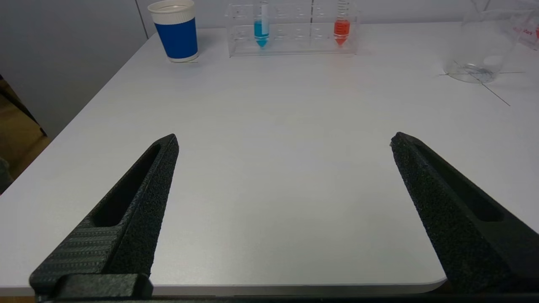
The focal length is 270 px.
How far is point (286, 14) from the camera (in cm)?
62.2
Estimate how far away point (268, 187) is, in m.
0.274
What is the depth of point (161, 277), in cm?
21.0
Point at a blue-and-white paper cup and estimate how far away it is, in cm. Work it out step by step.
Pixel: (182, 39)
Endpoints: (158, 32), (195, 29)
Size in pixels = √((195 − 158)² + (32 − 29)²) = 37 px
Real size ≈ 6.3 cm
Depth = focal length × real size ÷ size in pixels = 270 × 6.3 ÷ 37 = 46.0 cm
